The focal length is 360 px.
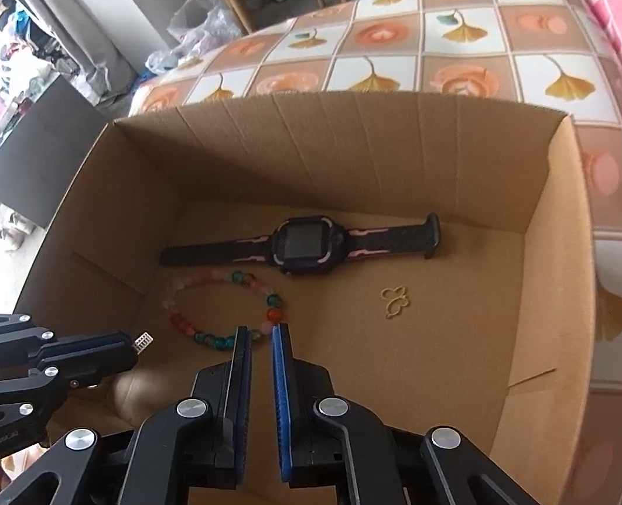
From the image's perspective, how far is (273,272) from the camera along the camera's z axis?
25.8 cm

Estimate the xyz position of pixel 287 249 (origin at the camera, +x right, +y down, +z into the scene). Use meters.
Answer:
(-0.016, -0.002, 0.247)

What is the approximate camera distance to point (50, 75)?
99.2 centimetres

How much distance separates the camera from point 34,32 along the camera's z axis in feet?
3.518

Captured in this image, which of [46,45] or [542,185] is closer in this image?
[542,185]

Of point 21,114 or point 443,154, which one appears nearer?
point 443,154

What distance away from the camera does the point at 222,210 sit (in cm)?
30.2

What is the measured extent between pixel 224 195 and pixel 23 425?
0.765 feet

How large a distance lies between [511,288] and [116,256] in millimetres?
285

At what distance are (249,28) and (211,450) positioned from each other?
3.995ft

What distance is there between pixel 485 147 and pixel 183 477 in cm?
18.1

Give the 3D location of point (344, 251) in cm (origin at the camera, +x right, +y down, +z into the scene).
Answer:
(2.2, 0.0, 23.9)

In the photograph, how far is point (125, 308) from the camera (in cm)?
26.8

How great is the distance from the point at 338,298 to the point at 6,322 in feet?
0.705

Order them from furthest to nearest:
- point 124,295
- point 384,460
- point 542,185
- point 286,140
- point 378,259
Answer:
point 124,295, point 378,259, point 286,140, point 542,185, point 384,460

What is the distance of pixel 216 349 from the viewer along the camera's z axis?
0.244m

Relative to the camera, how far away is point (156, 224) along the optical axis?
0.954 ft

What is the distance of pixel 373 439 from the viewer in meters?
0.067

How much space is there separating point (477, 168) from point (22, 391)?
0.253 metres

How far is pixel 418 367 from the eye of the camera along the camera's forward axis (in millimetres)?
202

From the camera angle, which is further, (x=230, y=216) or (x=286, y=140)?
(x=230, y=216)

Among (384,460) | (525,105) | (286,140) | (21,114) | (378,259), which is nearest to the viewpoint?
(384,460)

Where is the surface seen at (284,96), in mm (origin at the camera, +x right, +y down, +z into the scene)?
(-12, -83, 178)
